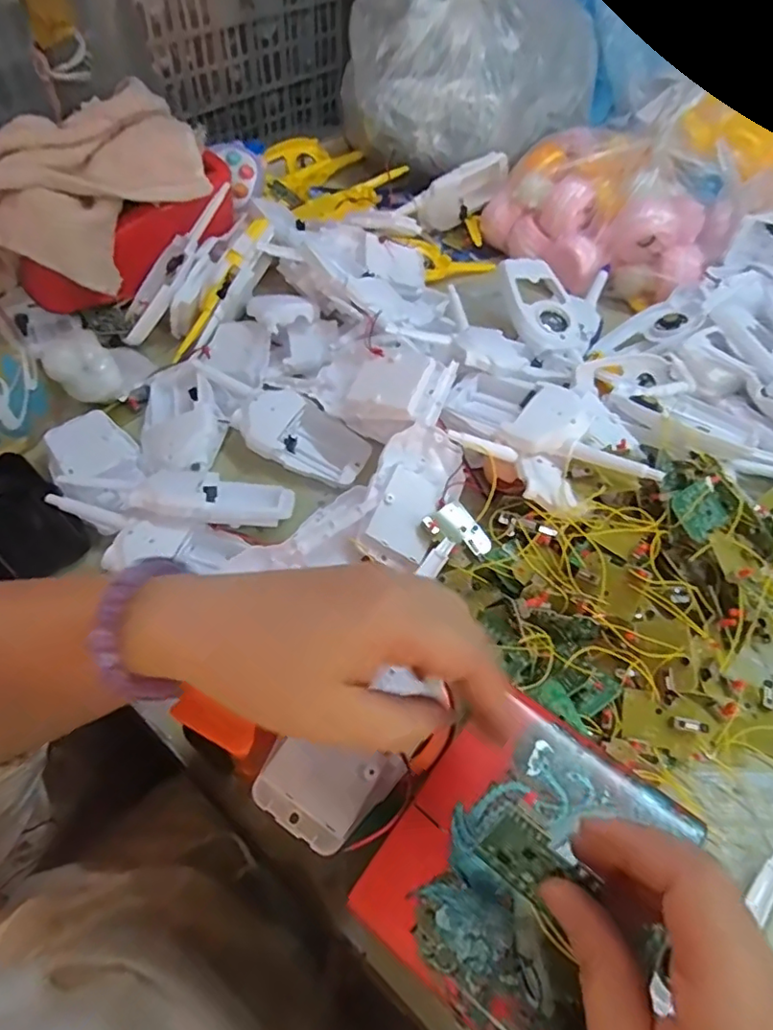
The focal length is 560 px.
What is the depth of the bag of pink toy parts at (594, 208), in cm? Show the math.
Edges: (481, 216), (738, 217)
Physical size: about 26.9 cm
Size in pixels = sqrt((738 - 481)^2 + (217 - 216)^2) = 257 px
Distance = focal length * physical size / size in pixels = 560 * 26.9 / 257 = 58.6 cm
